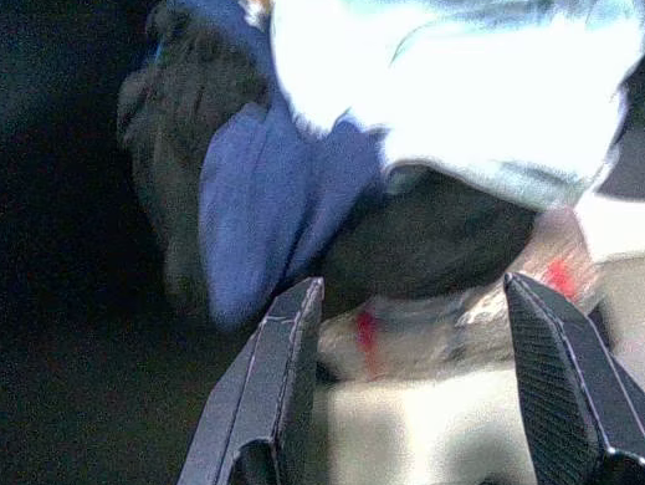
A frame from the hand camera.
Q: I need the actual distance from pixel 426,212 to pixel 385,164, not the on-screen one.
A: About 2.6cm
Q: Where along the depth axis is pixel 598,29, counting from the camera?
A: About 20.9cm
Q: Which is further off, pixel 221,483 or pixel 235,20?
A: Pixel 235,20
Q: How much is the distance from pixel 235,20 to pixel 221,483?
A: About 30.5cm
Q: I'd like to know the distance between pixel 378,269 and pixel 598,29.
A: About 14.0cm
Q: What's the distance from my viewpoint to pixel 385,164?
A: About 19.9cm
Q: Judge whether pixel 426,212 lies more than 10cm away from the camera. Yes or no?
A: Yes
Q: Depth of pixel 315,158 from the viewer?
A: About 19.7cm
